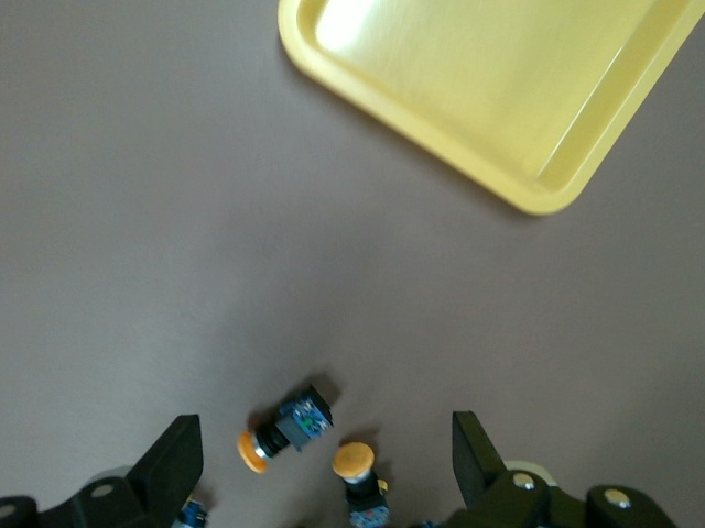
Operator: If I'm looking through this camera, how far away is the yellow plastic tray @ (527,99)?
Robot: roughly 33.9 centimeters
